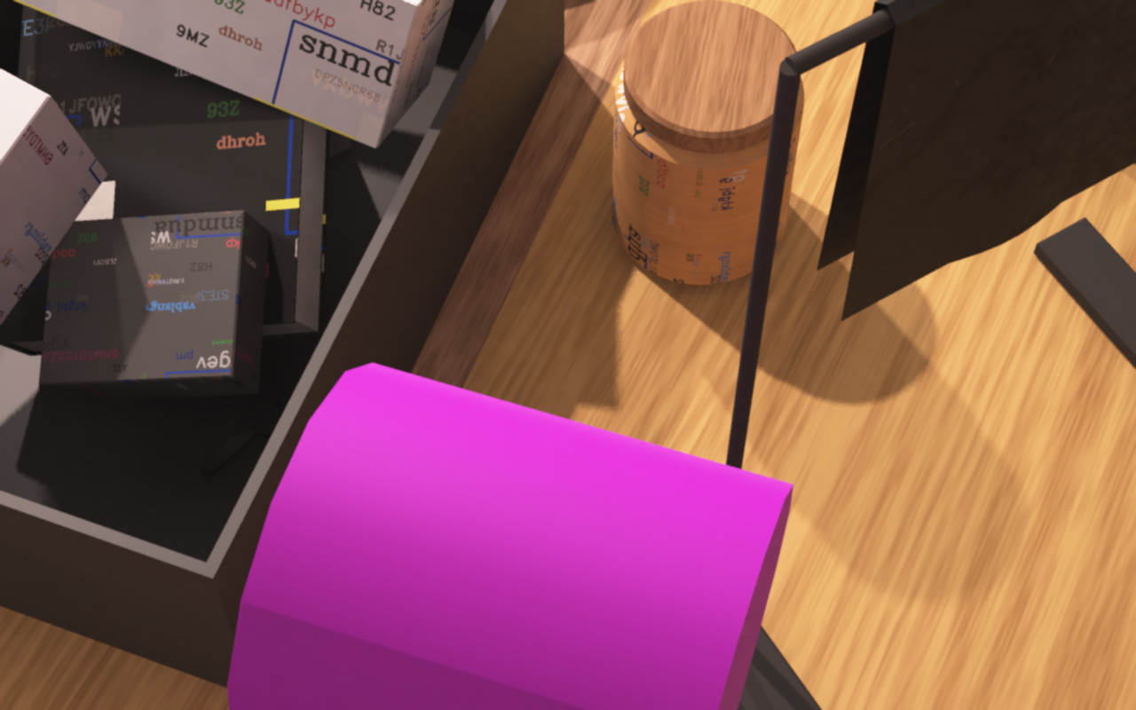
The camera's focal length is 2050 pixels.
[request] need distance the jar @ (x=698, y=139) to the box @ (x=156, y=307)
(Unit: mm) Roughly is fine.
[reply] approximately 243 millimeters
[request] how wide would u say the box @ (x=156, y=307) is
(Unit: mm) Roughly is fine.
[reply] approximately 93 millimeters
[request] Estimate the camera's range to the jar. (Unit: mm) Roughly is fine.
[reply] approximately 893 millimeters
